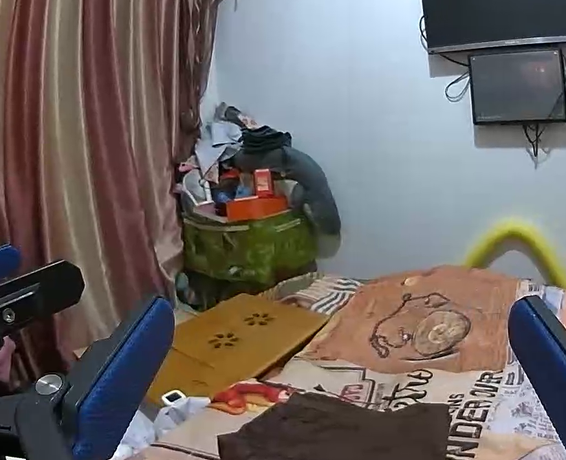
distance from pixel (332, 436) to the dark brown garment at (339, 447) is roughly 2.3 centimeters
The distance from the camera to pixel (561, 140) minus the distance to the dark brown garment at (339, 447) comes out to 80.7 centimeters.
A string stretched from pixel (549, 13) to pixel (224, 37) would measure 183.9 centimeters.
The z-distance from the camera to pixel (549, 13) is 109.7 centimeters.
The real-world distance between pixel (408, 292) and pixel (507, 49) is approximately 106.4 centimeters.
